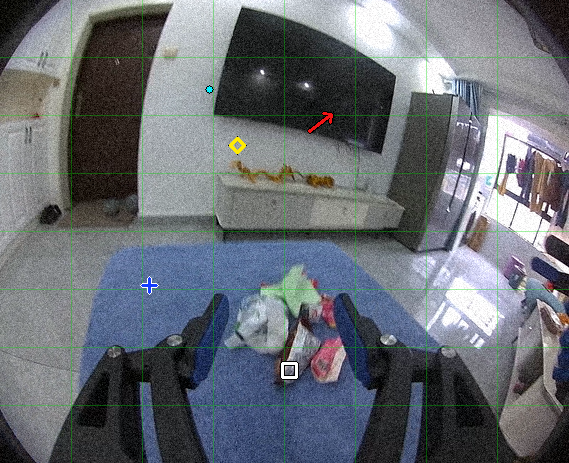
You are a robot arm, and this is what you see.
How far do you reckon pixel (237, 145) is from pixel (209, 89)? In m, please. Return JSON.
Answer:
{"estimate_m": 0.47}
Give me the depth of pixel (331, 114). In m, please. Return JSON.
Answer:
{"estimate_m": 1.51}
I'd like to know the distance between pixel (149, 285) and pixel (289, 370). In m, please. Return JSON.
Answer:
{"estimate_m": 0.28}
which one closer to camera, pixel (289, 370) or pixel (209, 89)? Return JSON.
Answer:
{"estimate": "pixel (289, 370)"}
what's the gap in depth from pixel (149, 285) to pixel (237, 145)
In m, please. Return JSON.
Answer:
{"estimate_m": 1.08}
